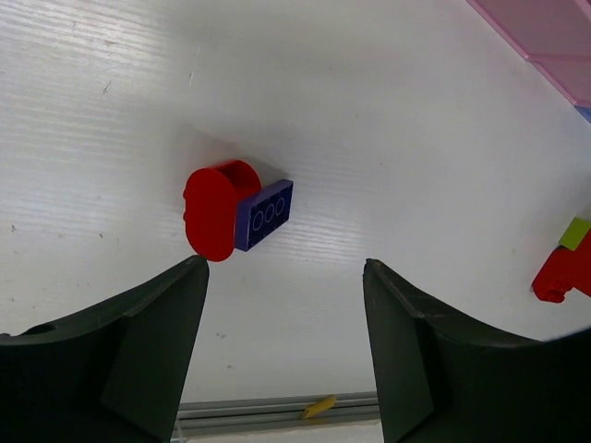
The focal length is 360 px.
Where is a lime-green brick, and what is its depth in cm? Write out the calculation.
Position in the image: (573, 235)
Endpoints: (565, 247), (585, 220)
Size in pixels = √((585 - 565)² + (247 - 220)²) = 34 px
Actual size ≈ 3.3 cm
Distance = focal length · actual size / size in pixels = 360 · 3.3 / 34 = 34.9 cm
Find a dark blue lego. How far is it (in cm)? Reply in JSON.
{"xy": [263, 211], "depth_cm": 23.8}
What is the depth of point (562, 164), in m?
0.343
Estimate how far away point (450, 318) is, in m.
0.084
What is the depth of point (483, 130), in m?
0.301
